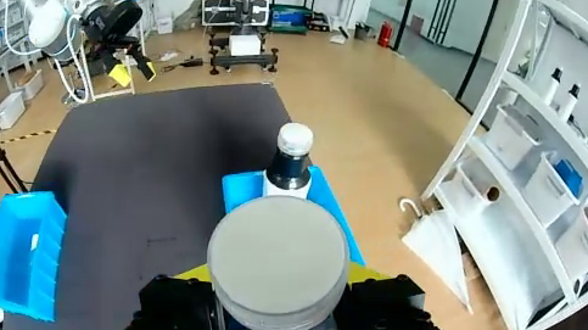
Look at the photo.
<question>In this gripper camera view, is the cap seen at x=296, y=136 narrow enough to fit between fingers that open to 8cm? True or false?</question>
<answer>true</answer>
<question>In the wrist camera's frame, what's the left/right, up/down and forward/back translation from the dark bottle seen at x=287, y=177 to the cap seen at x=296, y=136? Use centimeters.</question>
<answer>right: 1cm, up: 5cm, back: 3cm</answer>
